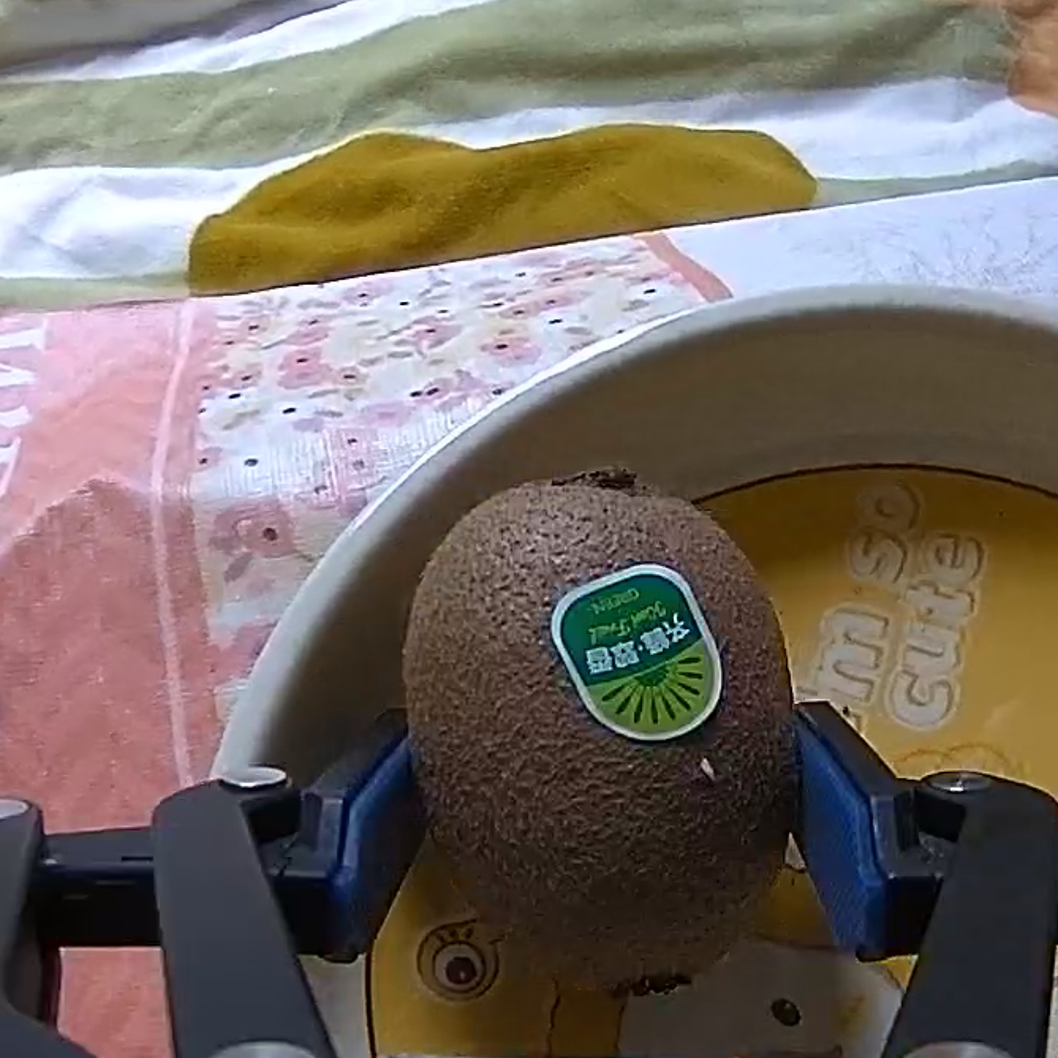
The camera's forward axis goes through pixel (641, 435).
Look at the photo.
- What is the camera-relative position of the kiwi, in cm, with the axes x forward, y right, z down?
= (12.5, 0.1, 3.8)
